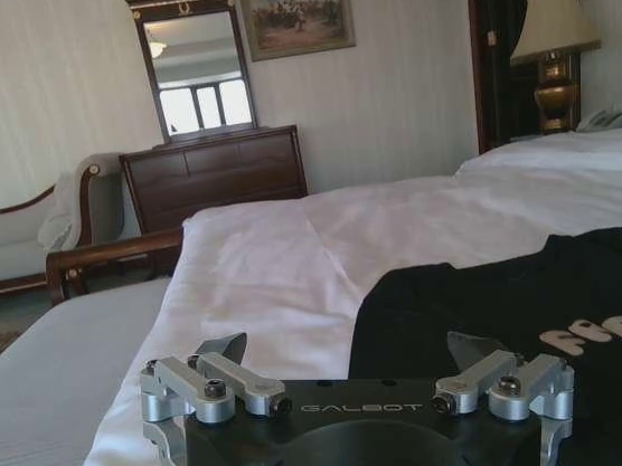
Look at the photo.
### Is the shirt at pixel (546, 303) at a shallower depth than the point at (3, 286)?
yes

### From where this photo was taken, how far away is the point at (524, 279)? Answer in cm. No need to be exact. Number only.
55

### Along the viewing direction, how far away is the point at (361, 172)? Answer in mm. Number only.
3545

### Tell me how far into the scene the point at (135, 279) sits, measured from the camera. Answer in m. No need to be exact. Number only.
2.91

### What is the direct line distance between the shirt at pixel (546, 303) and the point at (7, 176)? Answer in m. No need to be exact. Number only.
3.59

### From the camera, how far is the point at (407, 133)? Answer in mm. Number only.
3538

